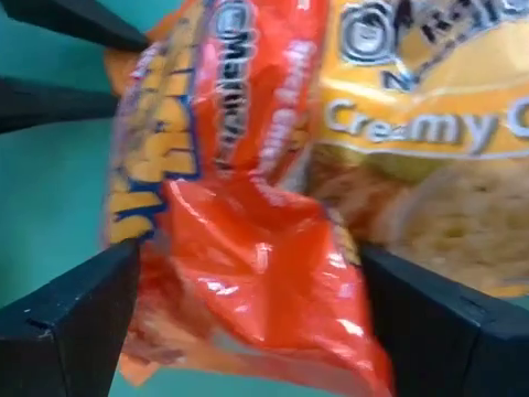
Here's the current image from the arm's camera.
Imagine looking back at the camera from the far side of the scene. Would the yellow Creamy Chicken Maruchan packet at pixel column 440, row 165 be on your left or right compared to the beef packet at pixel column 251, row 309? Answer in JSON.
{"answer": "left"}

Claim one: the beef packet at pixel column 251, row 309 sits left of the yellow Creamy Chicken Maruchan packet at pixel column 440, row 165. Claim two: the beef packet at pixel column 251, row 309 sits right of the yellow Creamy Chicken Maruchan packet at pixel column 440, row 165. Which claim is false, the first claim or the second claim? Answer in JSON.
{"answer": "the second claim"}

